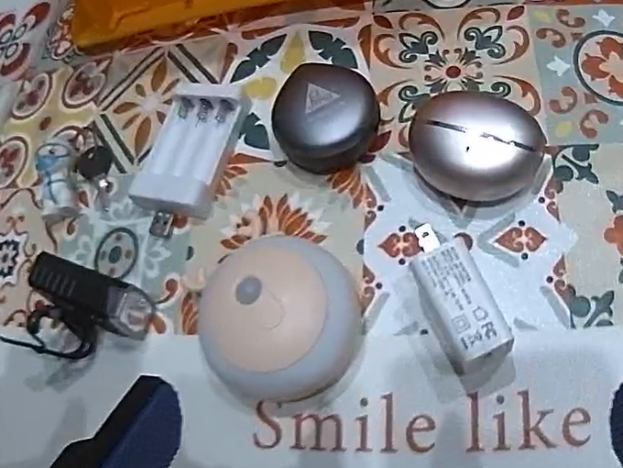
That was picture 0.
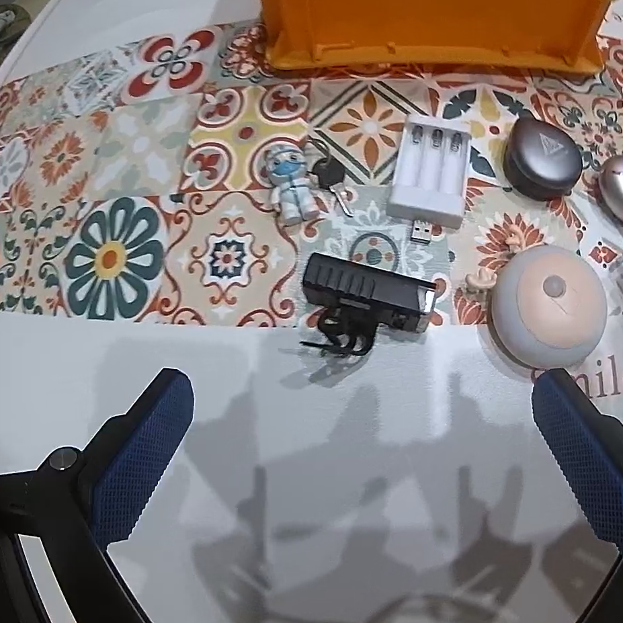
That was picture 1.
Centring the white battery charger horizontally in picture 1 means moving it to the left.
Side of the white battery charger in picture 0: left.
